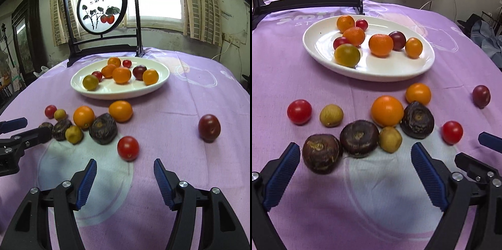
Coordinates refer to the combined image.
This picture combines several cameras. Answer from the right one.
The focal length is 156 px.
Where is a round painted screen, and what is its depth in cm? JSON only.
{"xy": [306, 5], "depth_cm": 40.8}
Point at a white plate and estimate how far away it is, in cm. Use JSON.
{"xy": [397, 68], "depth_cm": 26.1}
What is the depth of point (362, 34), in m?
0.275
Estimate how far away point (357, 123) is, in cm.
16.9
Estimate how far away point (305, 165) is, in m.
0.140
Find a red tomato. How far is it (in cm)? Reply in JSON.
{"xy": [299, 112], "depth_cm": 17.0}
